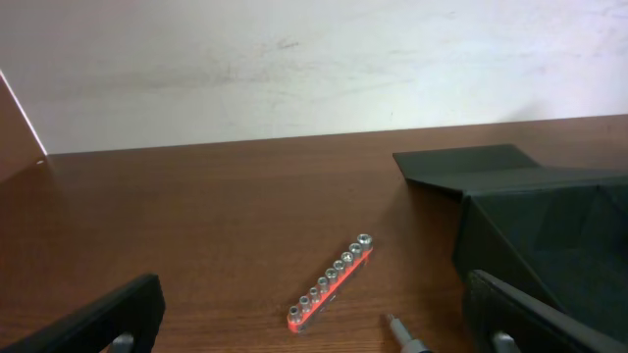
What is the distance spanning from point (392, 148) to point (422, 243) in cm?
24.1

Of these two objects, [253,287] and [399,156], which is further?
[399,156]

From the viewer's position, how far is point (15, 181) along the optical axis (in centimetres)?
55.2

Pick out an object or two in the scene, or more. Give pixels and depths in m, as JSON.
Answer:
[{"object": "red socket rail", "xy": [332, 280], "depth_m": 0.294}, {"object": "yellow-handled screwdriver", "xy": [404, 332], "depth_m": 0.248}]

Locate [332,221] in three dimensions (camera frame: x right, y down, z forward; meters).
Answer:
(0.022, 0.055, 0.399)

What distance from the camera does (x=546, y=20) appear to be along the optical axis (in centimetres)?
52.6

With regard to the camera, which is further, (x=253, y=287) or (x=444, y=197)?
(x=444, y=197)

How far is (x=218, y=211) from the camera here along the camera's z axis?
43.4cm

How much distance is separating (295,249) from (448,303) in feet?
0.538

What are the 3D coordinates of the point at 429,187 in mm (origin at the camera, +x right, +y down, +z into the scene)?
(161, 15, 446)

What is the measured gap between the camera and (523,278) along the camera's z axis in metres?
0.214

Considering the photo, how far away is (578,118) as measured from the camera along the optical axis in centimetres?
61.1

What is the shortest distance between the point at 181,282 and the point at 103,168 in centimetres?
36.9

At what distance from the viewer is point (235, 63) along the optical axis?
56.0 cm

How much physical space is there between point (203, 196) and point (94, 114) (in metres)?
0.327

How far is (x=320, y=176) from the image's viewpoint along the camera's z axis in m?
0.495

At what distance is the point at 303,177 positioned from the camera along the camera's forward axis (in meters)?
0.496

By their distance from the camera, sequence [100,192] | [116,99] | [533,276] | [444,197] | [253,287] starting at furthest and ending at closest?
1. [116,99]
2. [100,192]
3. [444,197]
4. [253,287]
5. [533,276]
